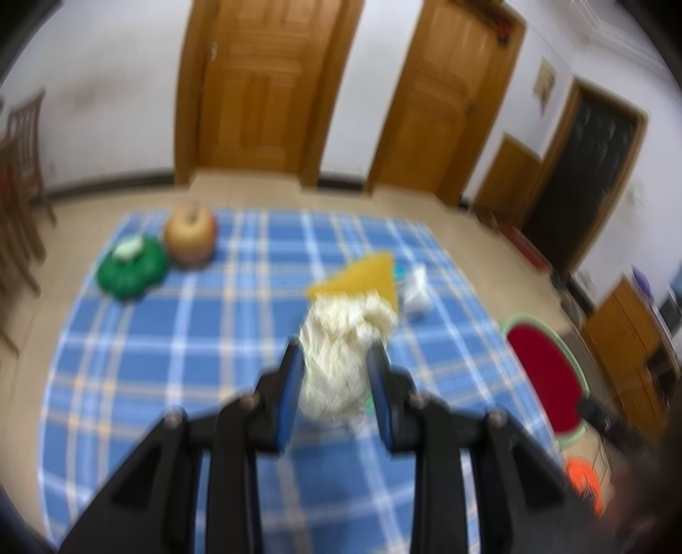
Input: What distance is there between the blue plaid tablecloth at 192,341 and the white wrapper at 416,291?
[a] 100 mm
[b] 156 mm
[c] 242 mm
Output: c
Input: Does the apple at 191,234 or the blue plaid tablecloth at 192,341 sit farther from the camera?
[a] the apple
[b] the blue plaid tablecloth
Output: a
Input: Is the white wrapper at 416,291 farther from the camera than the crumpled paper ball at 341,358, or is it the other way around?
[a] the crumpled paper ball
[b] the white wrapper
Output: b
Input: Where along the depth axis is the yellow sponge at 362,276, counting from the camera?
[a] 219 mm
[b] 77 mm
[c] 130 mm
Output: a
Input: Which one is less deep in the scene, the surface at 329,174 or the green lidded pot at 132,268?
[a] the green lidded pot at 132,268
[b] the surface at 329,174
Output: a
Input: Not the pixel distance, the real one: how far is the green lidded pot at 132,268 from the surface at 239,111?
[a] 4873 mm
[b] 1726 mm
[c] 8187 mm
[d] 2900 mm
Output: b
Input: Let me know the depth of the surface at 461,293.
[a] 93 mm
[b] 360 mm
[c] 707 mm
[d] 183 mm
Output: b
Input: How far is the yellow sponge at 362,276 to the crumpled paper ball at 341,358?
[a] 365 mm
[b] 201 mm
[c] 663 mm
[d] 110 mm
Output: d
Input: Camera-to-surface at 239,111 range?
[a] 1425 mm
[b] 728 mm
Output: a
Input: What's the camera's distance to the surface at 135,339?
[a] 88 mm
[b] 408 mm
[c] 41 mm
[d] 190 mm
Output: d
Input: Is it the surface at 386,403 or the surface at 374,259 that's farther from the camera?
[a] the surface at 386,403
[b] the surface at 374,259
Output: b
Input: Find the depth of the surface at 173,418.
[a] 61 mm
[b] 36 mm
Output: a
